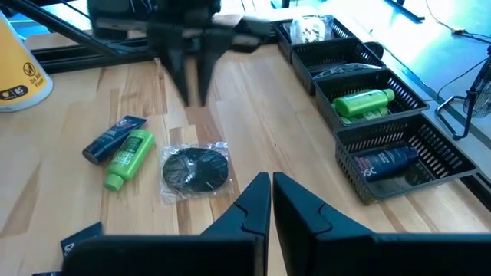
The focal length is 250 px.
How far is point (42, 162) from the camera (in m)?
0.373
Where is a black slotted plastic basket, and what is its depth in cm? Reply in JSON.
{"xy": [443, 165], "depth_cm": 35.3}
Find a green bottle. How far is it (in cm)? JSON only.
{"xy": [123, 167], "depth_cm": 34.2}
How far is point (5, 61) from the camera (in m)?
0.391
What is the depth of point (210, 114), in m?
0.446
